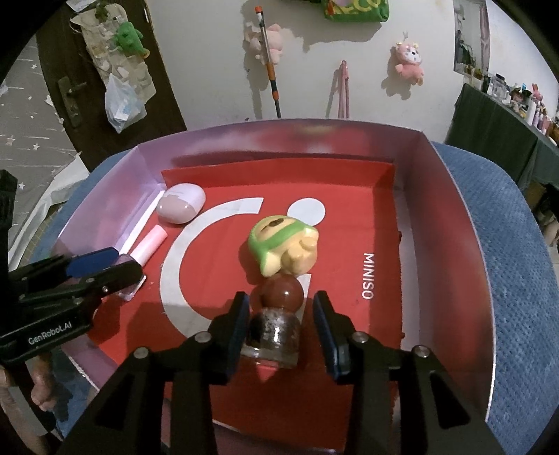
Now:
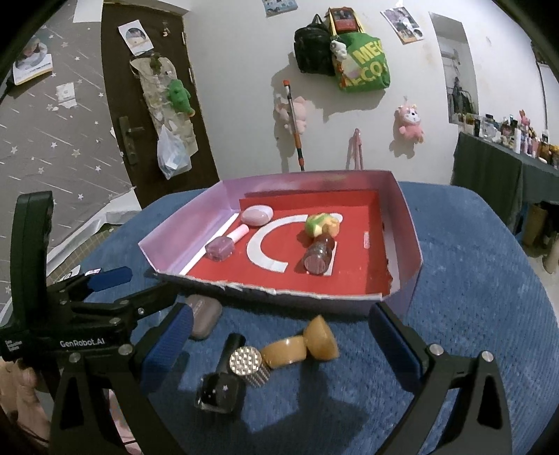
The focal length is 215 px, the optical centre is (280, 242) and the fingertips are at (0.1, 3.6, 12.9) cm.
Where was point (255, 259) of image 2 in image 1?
[169, 303]
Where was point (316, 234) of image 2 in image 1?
[268, 272]
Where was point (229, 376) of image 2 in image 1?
out of view
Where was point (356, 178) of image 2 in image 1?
[351, 135]
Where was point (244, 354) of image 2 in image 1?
out of view
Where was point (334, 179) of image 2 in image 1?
[311, 134]
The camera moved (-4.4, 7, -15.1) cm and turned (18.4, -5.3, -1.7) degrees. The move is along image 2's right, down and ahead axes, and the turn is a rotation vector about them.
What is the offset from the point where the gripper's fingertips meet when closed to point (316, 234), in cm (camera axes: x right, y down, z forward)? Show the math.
Match in image 1: (268, 272)
Lens distortion: small
Without the rotation = (268, 272) rotated by (-18.4, 5.3, 1.7) degrees = (286, 348)
Shift in y = 348 - 234 = 114 px
Pixels from centre = 348 - 242 = 106 px
Depth = (focal length * move down - pixels from centre * move ahead) / shift = (215 * 7 - 106 * (-15.1)) / 114 = (1505 - (-1600.6)) / 114 = 3105.6 / 114 = 27.2 cm
Right of the camera = (x - centre x) * depth / focal length = (316 - 280) * 27.2 / 215 = 4.6 cm
Down from the camera = (y - centre y) * depth / focal length = (234 - 242) * 27.2 / 215 = -1.0 cm
From the fingertips = (right, down, depth) - fingertips = (4.6, -1.0, 27.2) - (0.1, 3.6, 12.9) = (4.5, -4.6, 14.3) cm
Would the fingertips close on that exact spot? no
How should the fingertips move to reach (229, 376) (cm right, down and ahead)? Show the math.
Match in image 1: out of view, so can't triangulate
Estimated depth ~ 14.0 cm
Right of the camera ~ -3.9 cm
Down from the camera ~ 10.3 cm
From the fingertips = (right, down, depth) - fingertips = (-3.9, 10.3, 14.0) - (0.1, 3.6, 12.9) = (-4.0, 6.7, 1.1) cm
Would the fingertips close on that exact spot? no
